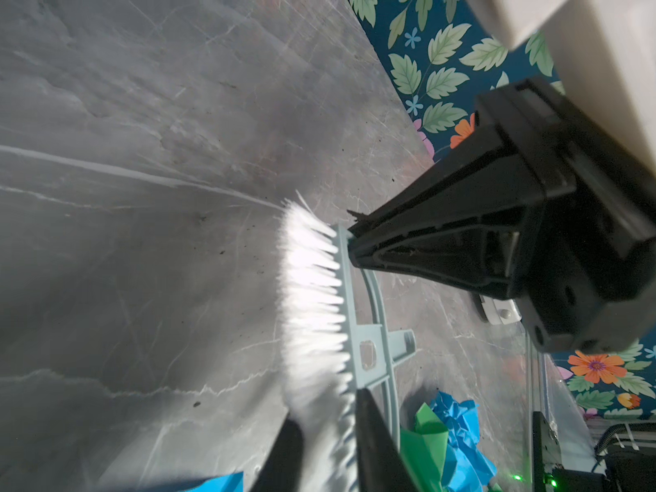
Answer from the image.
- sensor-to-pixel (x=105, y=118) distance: 15.3 cm
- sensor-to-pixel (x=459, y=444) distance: 22.0 cm
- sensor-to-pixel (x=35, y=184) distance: 12.5 cm
